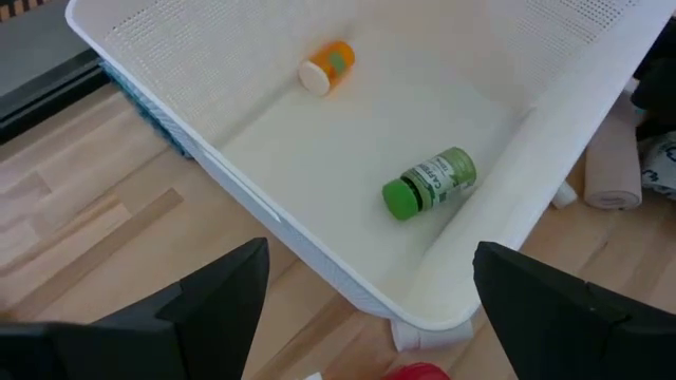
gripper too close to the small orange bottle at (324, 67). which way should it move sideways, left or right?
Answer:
right
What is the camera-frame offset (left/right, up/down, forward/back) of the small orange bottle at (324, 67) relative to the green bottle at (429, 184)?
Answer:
11.3 centimetres left, 14.8 centimetres up, 6.5 centimetres forward
